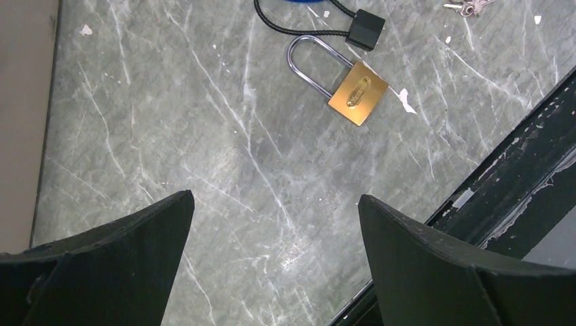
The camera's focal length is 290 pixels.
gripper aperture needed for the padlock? I'd put it at 47 mm.
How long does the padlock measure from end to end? About 115 mm, I think.
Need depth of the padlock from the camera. The depth is 320 mm.
